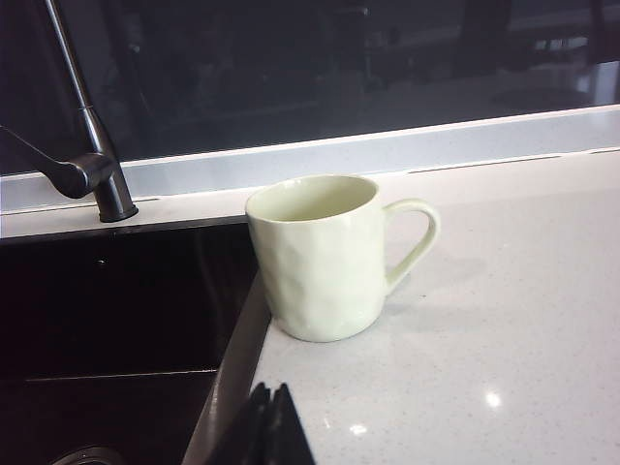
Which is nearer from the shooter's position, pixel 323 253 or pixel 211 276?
pixel 323 253

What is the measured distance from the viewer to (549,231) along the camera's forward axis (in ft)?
1.253

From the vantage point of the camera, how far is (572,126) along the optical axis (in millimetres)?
553

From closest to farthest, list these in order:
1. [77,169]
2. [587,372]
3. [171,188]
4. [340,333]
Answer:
[587,372] < [340,333] < [77,169] < [171,188]

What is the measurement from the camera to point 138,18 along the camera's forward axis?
55.7 cm

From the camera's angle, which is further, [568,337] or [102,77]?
[102,77]

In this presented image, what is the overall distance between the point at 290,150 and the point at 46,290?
35.4 cm

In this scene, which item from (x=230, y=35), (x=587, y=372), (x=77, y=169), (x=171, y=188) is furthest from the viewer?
(x=171, y=188)

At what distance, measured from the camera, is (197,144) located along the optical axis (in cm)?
62.3

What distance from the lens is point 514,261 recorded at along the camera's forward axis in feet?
1.137

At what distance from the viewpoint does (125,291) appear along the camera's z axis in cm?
54.3

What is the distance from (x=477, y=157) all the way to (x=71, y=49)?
51.0 centimetres

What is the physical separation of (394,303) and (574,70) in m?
0.434

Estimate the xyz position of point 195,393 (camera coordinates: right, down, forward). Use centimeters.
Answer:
(-15.0, 20.2, 55.0)

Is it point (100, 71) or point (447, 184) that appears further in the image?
point (100, 71)

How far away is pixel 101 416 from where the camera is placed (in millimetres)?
540

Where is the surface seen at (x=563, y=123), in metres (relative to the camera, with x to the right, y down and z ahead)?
(0.309, -0.134, 0.553)

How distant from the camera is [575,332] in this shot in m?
0.266

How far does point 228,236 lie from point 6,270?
288mm

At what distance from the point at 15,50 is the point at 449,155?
589 millimetres

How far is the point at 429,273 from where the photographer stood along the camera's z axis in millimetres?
349

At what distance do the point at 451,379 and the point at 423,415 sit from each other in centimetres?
3.0

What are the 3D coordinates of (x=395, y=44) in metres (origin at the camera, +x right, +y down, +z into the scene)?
(0.100, -0.234, 0.554)
